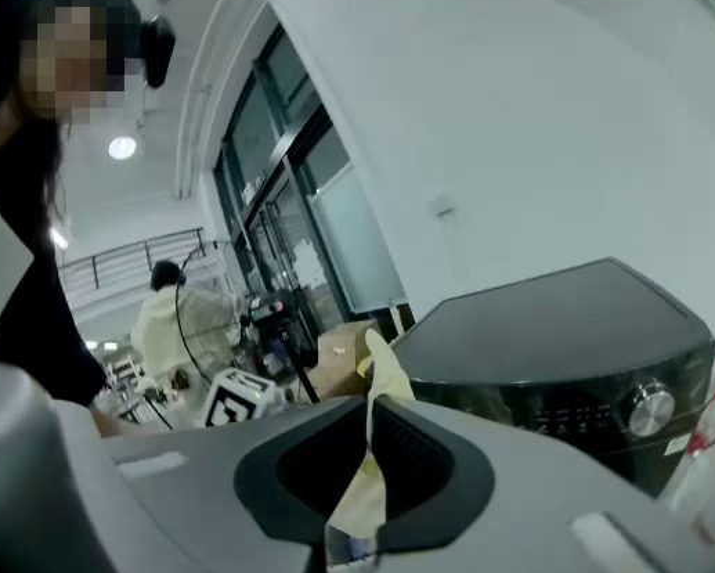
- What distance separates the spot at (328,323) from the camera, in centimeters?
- 244.9 centimeters.
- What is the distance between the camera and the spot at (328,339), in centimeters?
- 166.2 centimeters.
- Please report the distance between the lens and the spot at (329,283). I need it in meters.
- 2.094 meters.
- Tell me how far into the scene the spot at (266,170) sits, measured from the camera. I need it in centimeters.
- 229.7 centimeters.
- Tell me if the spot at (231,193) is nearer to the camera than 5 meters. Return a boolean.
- True
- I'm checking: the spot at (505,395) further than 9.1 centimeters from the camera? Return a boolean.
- True
